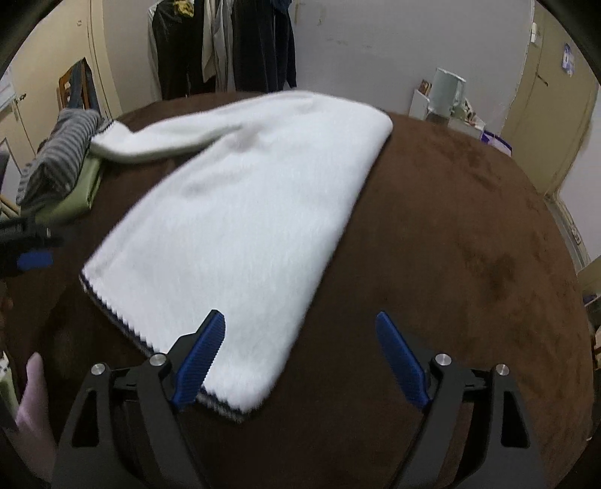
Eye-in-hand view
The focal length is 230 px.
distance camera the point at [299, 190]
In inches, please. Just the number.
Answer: 11.8
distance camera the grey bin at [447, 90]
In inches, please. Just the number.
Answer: 31.1
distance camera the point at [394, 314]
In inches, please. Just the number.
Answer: 8.9
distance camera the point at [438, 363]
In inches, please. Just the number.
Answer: 2.7
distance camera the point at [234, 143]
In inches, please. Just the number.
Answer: 13.7
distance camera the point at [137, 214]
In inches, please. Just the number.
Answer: 9.9
